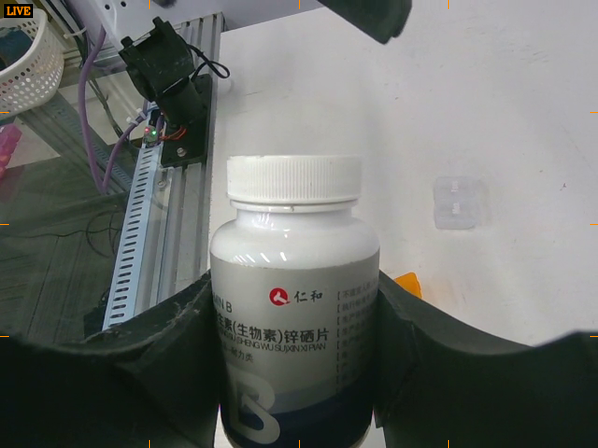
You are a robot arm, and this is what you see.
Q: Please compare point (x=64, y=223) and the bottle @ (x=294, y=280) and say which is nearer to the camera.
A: The bottle @ (x=294, y=280)
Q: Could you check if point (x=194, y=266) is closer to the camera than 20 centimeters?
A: No
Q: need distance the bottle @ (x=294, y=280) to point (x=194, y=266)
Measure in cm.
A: 37.2 centimeters
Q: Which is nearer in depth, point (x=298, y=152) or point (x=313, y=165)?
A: Point (x=313, y=165)
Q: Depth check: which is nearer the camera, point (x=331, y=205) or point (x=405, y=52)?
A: Point (x=331, y=205)
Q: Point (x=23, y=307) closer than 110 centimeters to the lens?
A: Yes
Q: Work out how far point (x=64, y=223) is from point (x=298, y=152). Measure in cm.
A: 35.7 centimeters
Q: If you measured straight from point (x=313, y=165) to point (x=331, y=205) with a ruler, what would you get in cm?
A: 1.2 centimeters
